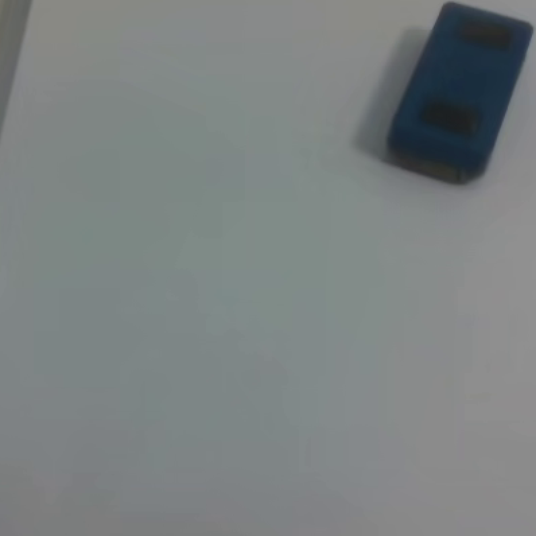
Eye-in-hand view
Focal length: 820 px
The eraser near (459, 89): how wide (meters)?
0.053 m
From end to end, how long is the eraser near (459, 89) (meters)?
0.103 m
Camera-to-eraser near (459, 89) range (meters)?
0.448 m
